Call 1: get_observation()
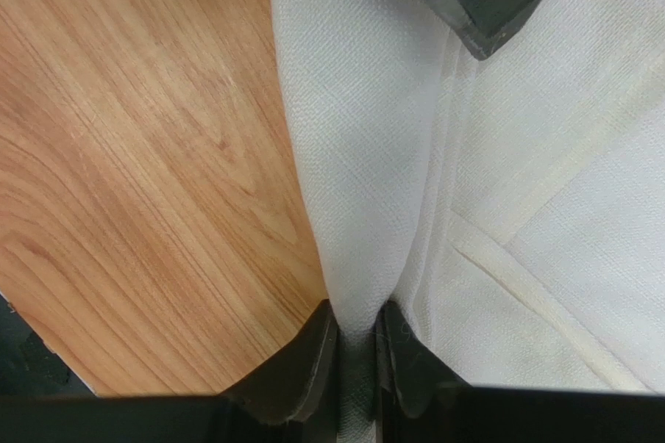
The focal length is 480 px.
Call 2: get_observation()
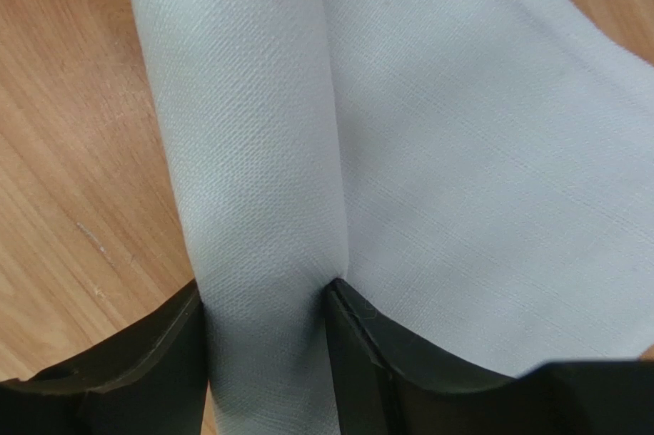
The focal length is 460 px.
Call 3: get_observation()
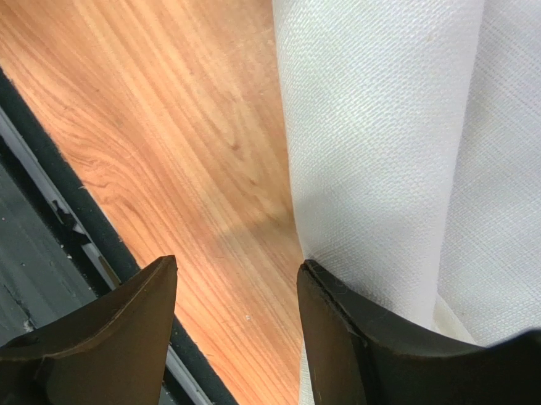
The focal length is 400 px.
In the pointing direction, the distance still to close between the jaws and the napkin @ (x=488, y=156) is 0.4 inches.
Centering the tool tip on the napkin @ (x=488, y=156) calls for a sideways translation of 3.0 inches right.
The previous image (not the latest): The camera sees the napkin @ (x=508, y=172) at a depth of 5.6 inches.
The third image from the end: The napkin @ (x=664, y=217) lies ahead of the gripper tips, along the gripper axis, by 1.3 inches.
